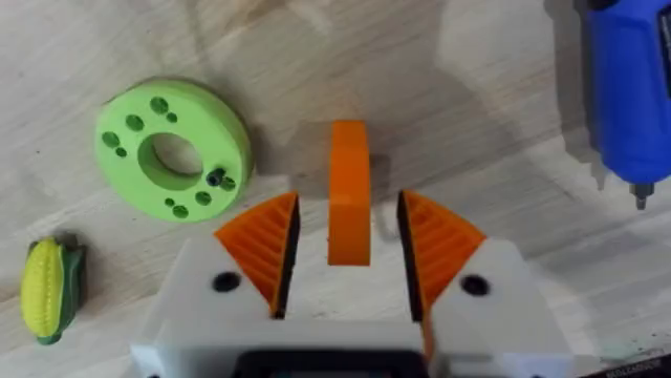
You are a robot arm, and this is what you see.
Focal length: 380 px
Of the two, the spot at (154, 173) and the spot at (359, 221), the farther is the spot at (154, 173).
Depth comparison of the spot at (415, 64) and the spot at (132, 219): the farther is the spot at (132, 219).
In camera coordinates, the spot at (33, 315) has a depth of 0.271m.
Between the spot at (5, 183) and the spot at (614, 123), the nearer to the camera turns out to be the spot at (614, 123).
Going straight from the spot at (132, 219) to the spot at (415, 64) covers 0.217m.
